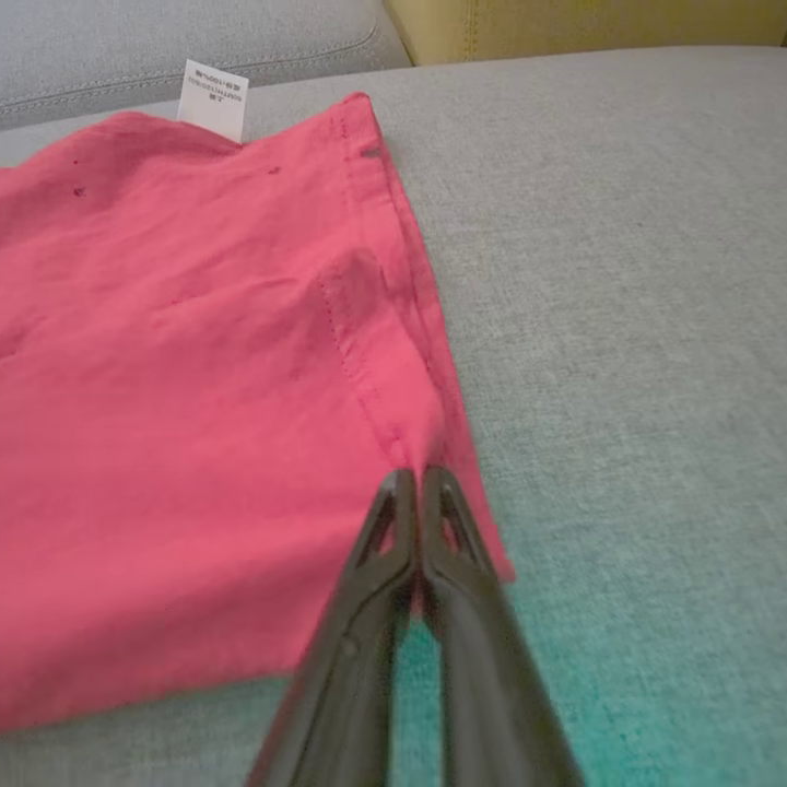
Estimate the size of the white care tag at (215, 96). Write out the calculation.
Physical size ~ 2.6 cm
Endpoints: (205, 128), (224, 71)
Size in pixels = sqrt((224 - 205)**2 + (128 - 71)**2) = 60 px
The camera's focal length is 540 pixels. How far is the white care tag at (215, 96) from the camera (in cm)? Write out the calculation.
Distance from the camera = focal length * physical size / size in pixels = 540 * 2.6 / 60 = 23.4 cm
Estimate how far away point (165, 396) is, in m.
0.136
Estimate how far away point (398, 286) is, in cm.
15.9
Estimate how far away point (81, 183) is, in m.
0.186
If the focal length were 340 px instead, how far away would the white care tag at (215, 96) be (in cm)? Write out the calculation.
Distance from the camera = focal length * physical size / size in pixels = 340 * 2.6 / 60 = 14.7 cm
